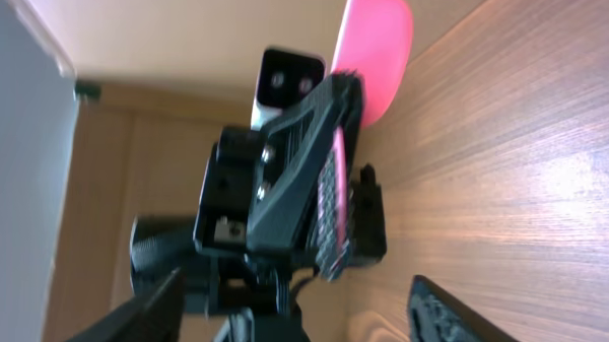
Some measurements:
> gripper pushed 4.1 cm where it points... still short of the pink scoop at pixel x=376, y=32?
Yes.
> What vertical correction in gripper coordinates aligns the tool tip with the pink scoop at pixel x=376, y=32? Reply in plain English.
For the arm to point straight at the pink scoop at pixel x=376, y=32, its up/down shift in gripper coordinates is 66 mm up.
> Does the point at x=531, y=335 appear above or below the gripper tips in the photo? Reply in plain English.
In the photo, the point at x=531, y=335 is below the gripper tips.
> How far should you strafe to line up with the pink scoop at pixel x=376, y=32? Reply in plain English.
The left/right gap between the gripper fingers and the pink scoop at pixel x=376, y=32 measures 34 mm to the right.
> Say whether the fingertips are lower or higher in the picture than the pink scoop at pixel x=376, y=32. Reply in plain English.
The fingertips are lower in the picture.
